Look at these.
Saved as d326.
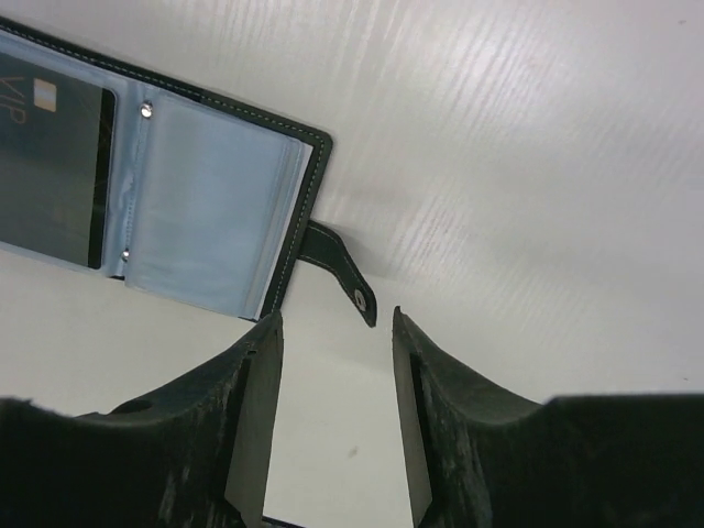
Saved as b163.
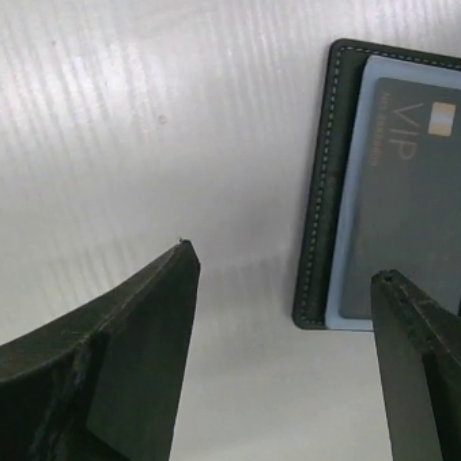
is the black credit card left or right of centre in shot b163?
right

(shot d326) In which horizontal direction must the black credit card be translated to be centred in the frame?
right

